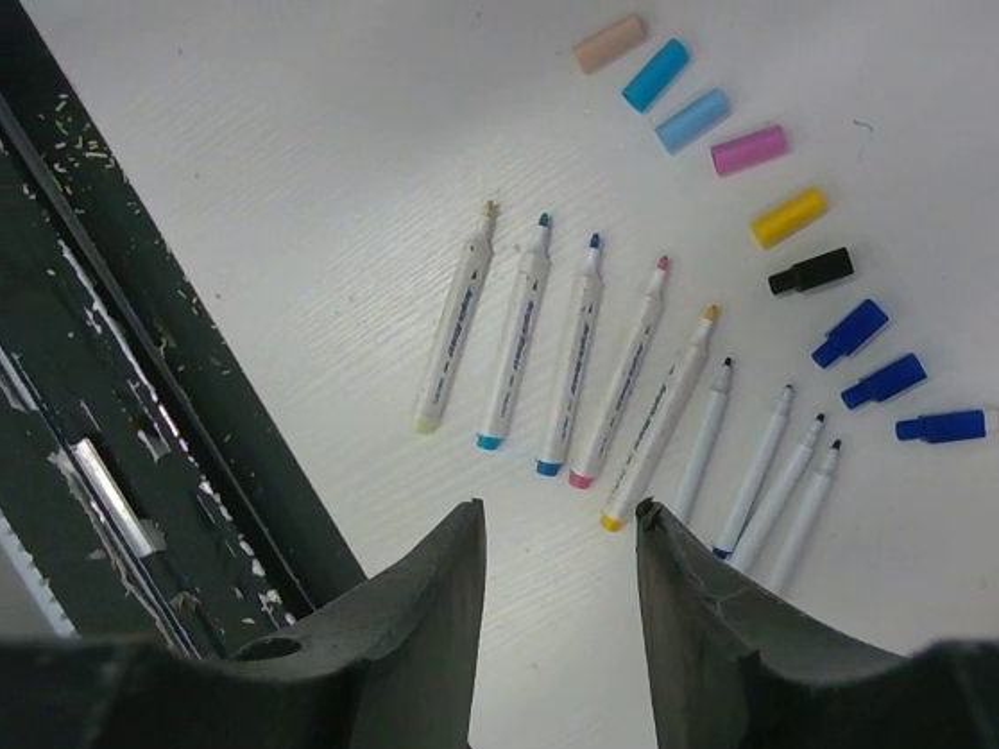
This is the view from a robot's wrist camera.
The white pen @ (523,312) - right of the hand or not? nope
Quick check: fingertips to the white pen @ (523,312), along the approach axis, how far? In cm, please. 16.2
